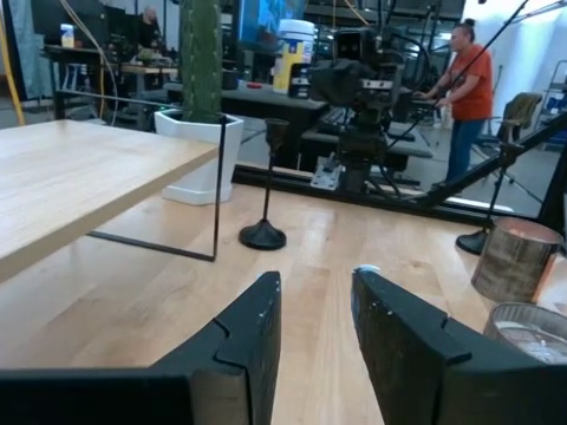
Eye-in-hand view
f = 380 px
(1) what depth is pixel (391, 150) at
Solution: roughly 104.9 centimeters
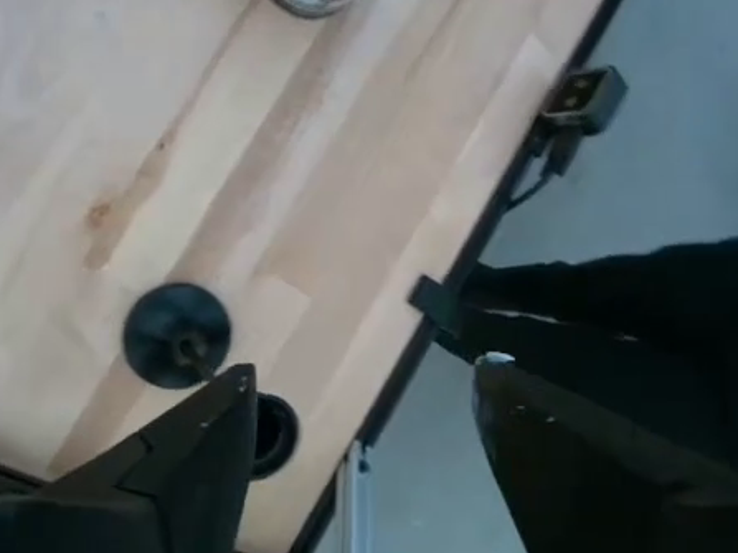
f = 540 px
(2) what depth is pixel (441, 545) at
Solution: roughly 124.3 centimeters
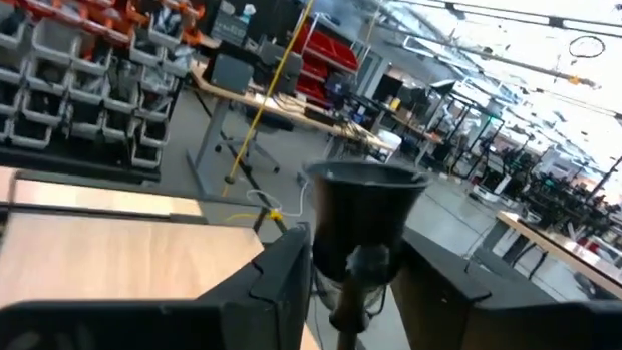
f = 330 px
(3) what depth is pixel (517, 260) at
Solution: roughly 246.9 centimeters
